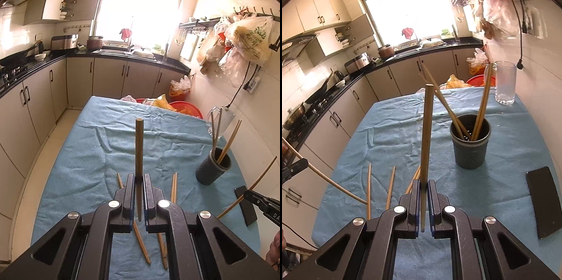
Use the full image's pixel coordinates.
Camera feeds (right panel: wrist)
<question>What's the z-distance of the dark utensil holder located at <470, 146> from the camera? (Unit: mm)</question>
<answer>Maybe 225mm.</answer>
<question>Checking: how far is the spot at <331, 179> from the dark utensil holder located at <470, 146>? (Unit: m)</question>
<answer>Around 0.455m, point to point.</answer>
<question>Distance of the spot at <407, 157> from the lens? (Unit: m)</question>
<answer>I'd estimate 0.359m.</answer>
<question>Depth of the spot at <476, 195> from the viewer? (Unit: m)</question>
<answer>It's 0.240m away.</answer>
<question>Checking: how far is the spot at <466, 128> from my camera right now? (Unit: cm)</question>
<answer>Close to 27.9cm.</answer>
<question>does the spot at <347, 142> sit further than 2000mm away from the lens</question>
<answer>no</answer>
